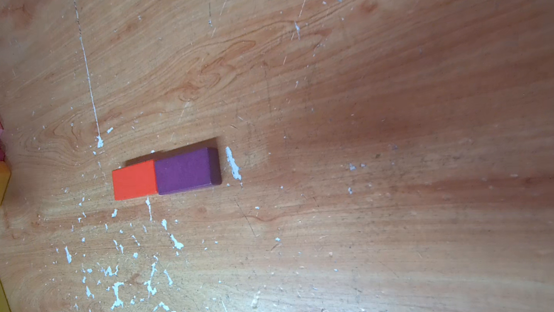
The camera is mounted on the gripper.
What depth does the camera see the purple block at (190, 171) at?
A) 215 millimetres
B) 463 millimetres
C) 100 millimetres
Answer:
A
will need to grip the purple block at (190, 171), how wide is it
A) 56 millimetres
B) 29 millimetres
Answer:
B
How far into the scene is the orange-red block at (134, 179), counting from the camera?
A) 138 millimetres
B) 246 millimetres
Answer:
B
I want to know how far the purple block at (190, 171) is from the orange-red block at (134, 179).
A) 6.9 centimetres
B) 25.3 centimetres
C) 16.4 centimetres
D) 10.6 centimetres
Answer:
A
